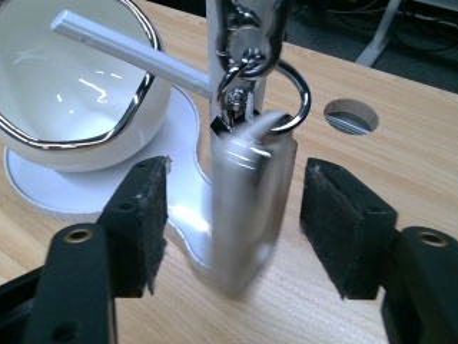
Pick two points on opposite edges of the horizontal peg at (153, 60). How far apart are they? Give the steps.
Actual size ≈ 4.9 cm
Endpoints: (56, 18), (209, 85)
Size in pixels = √((209 - 56)² + (85 - 18)²) = 167 px
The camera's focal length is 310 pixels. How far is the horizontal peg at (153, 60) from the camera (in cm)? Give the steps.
Distance = focal length · actual size / size in pixels = 310 · 4.9 / 167 = 9.1 cm
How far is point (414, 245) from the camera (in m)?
0.07
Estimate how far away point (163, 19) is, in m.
0.41
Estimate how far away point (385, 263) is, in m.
0.07
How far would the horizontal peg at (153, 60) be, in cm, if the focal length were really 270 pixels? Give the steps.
Distance = focal length · actual size / size in pixels = 270 · 4.9 / 167 = 7.9 cm
